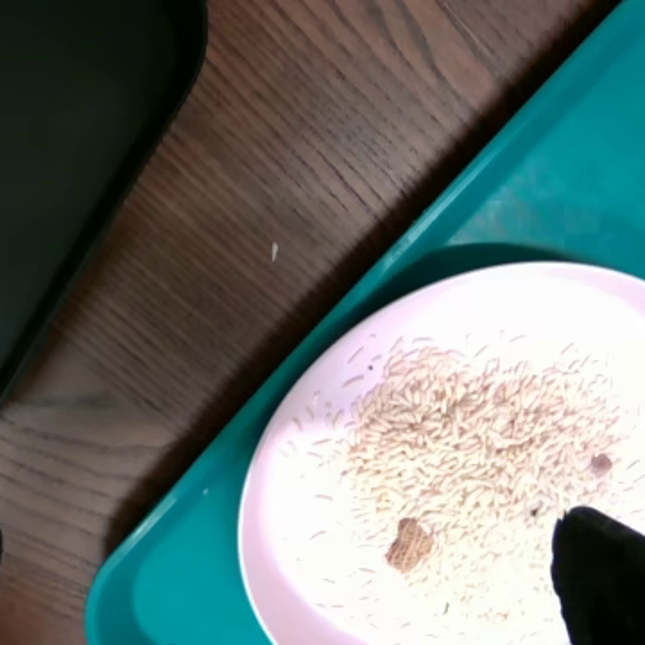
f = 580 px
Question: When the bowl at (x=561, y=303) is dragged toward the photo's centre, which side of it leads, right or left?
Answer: Left.

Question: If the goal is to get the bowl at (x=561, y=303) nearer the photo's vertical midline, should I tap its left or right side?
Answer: Right.

